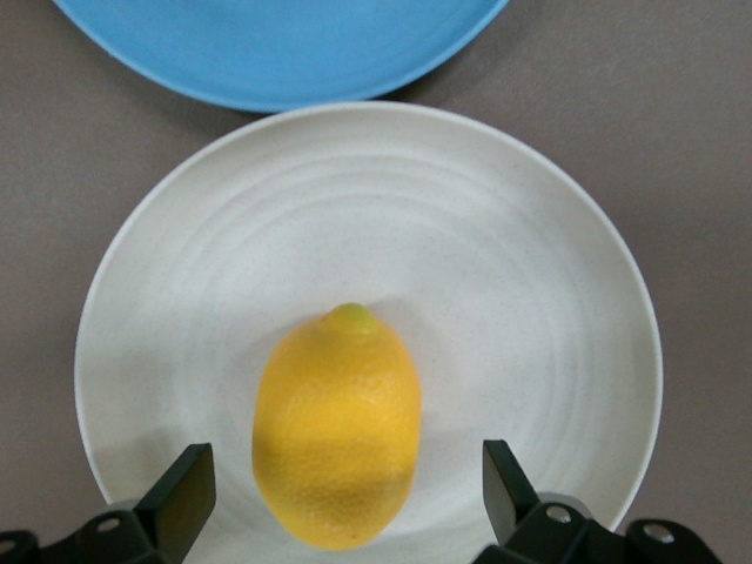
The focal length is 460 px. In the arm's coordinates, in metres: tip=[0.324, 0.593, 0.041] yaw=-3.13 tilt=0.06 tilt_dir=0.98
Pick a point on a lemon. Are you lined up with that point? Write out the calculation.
Lemon: at (337, 429)
Spot straight below the gripper: (349, 449)
Error right in the picture: about -0.002 m
Error up in the picture: about 0.014 m
Picture right, in the arm's axes = (cos(yaw), sin(yaw)) = (cos(-3.13), sin(-3.13)) = (-1.000, -0.012)
Picture up, in the arm's axes = (-sin(yaw), cos(yaw)) = (0.012, -1.000)
Move = error right * picture right + error up * picture up = -0.002 * (-1.000, -0.012) + 0.014 * (0.012, -1.000) = (0.002, -0.014) m
Goal = tip + move = (0.324, 0.593) + (0.002, -0.014) = (0.326, 0.579) m
Distance to move = sqrt(0.002^2 + (-0.014)^2) = 0.014 m
Lined up (within 0.02 m)? 0.014 < 0.02, so yes
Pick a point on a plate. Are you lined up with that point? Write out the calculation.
Plate: at (507, 283)
Spot straight below the gripper: (349, 449)
Error right in the picture: about 0.061 m
Error up in the picture: about 0.056 m
Picture right, in the arm's axes = (cos(yaw), sin(yaw)) = (cos(-3.13), sin(-3.13)) = (-1.000, -0.012)
Picture up, in the arm's axes = (-sin(yaw), cos(yaw)) = (0.012, -1.000)
Move = error right * picture right + error up * picture up = 0.061 * (-1.000, -0.012) + 0.056 * (0.012, -1.000) = (-0.060, -0.057) m
Goal = tip + move = (0.324, 0.593) + (-0.060, -0.057) = (0.264, 0.536) m
Distance to move = sqrt((-0.060)^2 + (-0.057)^2) = 0.083 m
Lined up (within 0.02 m)? 0.083 >= 0.02, so no
